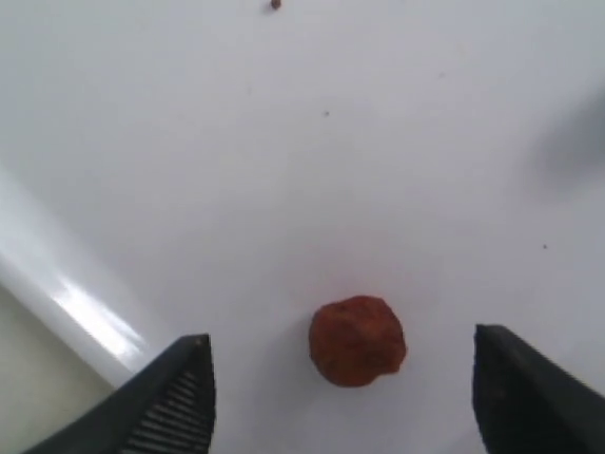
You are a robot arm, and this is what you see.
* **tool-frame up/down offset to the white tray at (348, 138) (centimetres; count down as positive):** -4.6
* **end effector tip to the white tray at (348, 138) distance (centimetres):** 5.9
